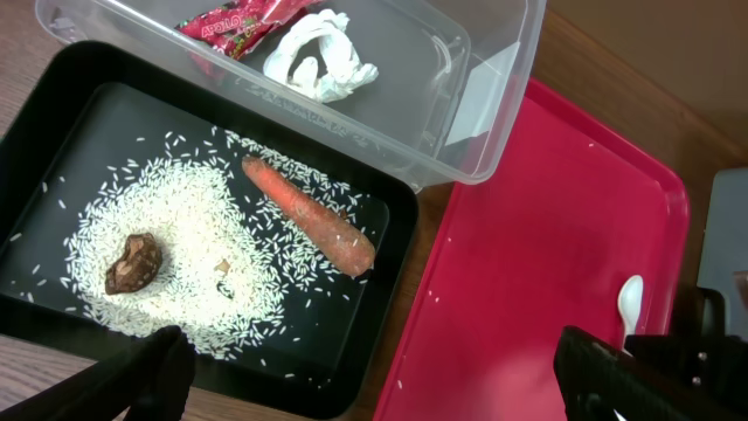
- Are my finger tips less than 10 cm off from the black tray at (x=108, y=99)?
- no
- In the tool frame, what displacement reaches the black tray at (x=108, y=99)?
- 19.8 cm to the left, then 2.4 cm up, then 21.6 cm forward
